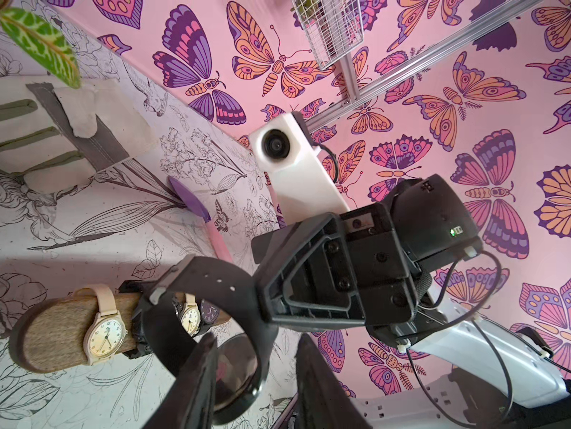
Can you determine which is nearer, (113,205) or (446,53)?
(113,205)

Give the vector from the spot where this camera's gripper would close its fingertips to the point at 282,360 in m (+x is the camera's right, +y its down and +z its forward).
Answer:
(0.000, 0.288, 0.506)

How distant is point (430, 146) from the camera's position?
30.86 inches

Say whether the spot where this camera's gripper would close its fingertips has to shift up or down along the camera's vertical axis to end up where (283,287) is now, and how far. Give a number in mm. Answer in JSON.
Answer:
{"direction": "up", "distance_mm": 18}

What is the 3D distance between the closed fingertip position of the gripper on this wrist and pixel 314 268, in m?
0.067

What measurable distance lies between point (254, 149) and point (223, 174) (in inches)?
20.03

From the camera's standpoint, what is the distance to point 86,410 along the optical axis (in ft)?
0.746

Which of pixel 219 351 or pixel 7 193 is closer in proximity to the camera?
pixel 219 351

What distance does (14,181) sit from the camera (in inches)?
9.04

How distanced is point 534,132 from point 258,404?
35.82 inches

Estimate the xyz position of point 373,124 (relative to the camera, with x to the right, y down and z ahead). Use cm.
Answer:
(29.5, -29.0, 86.0)

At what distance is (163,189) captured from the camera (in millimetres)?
428

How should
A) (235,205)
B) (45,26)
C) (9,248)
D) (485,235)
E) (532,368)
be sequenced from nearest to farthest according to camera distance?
(45,26) < (9,248) < (532,368) < (235,205) < (485,235)

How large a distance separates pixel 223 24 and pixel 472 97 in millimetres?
723

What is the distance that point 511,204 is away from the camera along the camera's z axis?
69.6 cm

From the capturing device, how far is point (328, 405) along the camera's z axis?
0.062m

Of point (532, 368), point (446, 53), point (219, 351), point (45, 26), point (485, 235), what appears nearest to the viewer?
point (219, 351)

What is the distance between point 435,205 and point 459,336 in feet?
0.517

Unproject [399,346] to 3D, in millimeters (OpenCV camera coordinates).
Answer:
(109, 120, 250)

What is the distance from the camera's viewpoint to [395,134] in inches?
32.58

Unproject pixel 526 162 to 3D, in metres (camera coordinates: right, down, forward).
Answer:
(0.618, -0.127, 0.695)

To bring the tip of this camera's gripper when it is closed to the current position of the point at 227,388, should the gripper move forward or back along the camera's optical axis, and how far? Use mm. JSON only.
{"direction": "back", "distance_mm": 23}

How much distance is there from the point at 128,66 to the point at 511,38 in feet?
3.291

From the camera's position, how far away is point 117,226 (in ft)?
1.059

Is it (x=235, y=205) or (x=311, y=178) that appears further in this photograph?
(x=235, y=205)

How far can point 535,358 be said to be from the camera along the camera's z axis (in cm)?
32.4

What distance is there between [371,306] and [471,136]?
0.803 metres
